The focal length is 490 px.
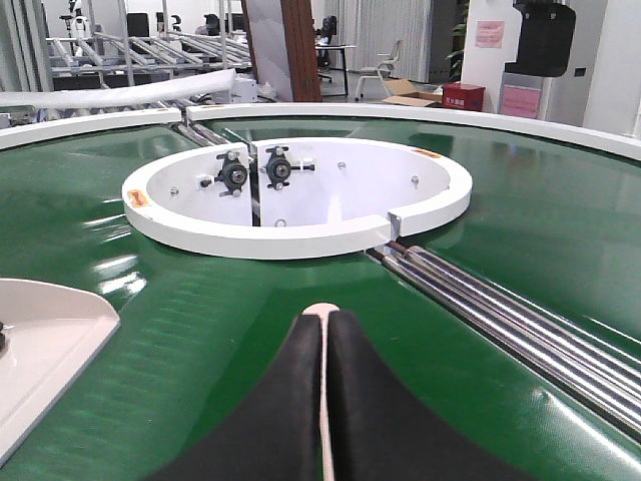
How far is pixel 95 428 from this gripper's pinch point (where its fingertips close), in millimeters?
371

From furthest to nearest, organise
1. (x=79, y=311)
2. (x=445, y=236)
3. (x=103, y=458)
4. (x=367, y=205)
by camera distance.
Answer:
(x=367, y=205) > (x=445, y=236) > (x=79, y=311) > (x=103, y=458)

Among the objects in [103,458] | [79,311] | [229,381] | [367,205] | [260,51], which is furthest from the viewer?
[260,51]

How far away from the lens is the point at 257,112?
1655 millimetres

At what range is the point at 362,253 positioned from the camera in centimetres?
71.2

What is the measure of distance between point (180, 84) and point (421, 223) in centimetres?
149.9

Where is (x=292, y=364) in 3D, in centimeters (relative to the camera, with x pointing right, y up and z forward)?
(-0.5, -2.6, 9.1)

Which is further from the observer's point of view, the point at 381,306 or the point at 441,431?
the point at 381,306

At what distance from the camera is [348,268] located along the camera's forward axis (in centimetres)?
66.7

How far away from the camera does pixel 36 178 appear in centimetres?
101.4

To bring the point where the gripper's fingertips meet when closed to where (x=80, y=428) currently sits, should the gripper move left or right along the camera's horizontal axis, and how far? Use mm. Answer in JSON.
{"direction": "left", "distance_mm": 199}

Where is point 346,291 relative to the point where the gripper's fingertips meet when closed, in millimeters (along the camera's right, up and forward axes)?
(29, -52, 493)

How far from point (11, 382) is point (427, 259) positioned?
504mm

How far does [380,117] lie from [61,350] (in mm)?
1362

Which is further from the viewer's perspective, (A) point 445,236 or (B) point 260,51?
(B) point 260,51

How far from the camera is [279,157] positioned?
116.2 cm

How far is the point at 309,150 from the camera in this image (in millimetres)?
1189

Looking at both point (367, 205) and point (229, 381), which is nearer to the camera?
point (229, 381)

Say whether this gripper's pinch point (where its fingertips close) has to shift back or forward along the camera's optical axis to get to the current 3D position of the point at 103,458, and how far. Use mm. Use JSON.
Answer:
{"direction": "forward", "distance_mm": 261}

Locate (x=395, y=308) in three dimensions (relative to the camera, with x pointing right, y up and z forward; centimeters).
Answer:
(8.5, -9.8, 57.9)

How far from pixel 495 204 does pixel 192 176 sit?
608 millimetres

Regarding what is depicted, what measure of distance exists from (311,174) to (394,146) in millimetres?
208

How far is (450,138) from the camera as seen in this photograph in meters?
1.39

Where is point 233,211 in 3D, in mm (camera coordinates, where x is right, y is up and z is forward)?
(-206, 30, 1144)

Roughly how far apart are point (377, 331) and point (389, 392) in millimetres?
467

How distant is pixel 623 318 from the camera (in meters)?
0.57

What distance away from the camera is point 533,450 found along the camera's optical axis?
390 mm
